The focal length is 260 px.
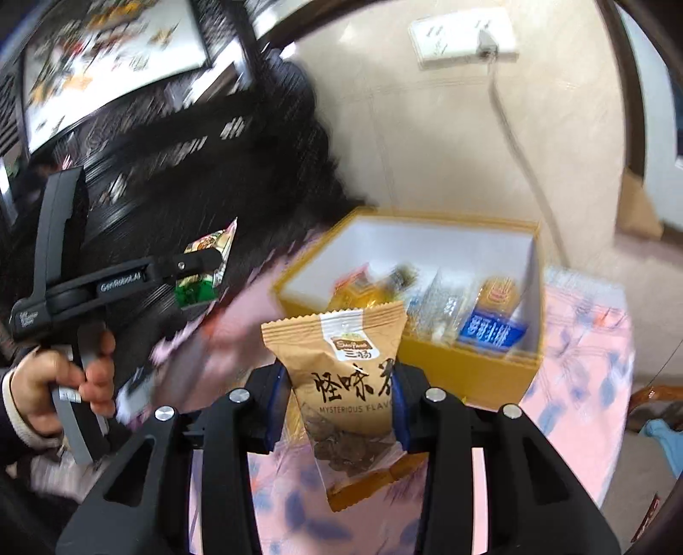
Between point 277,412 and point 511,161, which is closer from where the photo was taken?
point 277,412

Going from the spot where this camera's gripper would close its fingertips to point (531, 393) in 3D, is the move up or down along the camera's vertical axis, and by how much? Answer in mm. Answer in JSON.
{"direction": "down", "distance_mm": 102}

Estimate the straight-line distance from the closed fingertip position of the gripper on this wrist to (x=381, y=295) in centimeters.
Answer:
21.0

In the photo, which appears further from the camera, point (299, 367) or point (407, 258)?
point (407, 258)

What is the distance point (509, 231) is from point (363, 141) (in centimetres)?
35.5

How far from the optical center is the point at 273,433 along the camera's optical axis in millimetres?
74

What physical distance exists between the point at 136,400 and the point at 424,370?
1.774 ft

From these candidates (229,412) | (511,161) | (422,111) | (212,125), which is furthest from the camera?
(212,125)

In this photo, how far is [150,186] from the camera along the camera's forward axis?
0.367 meters

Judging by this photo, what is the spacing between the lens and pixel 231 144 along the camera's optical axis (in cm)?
46.3

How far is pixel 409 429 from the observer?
0.227 ft

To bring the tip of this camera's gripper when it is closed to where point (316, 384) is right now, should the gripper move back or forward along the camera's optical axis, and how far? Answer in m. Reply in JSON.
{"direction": "back", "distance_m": 0.023}

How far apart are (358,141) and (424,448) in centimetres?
57.3

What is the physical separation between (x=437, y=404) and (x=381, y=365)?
0.033 metres

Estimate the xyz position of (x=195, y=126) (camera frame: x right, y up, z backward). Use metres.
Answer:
(-0.283, 0.302, -0.395)

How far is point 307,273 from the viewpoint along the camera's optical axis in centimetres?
39.5

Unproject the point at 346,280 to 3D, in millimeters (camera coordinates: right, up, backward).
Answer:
(12, -2, -418)

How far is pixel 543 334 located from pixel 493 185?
0.316 meters

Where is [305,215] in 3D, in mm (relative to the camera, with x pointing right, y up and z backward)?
(-82, 155, -626)

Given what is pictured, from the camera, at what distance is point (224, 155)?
46.0 cm

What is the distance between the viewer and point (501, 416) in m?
0.063

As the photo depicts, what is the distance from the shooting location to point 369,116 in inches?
18.05

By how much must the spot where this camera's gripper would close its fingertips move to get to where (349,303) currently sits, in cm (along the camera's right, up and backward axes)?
(1.2, 0.5, -21.0)

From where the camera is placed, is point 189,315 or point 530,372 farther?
point 189,315

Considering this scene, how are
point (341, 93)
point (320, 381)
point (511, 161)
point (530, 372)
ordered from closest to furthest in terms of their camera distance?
point (320, 381) → point (530, 372) → point (511, 161) → point (341, 93)

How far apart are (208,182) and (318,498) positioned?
0.552m

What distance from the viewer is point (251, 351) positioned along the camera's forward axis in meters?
0.429
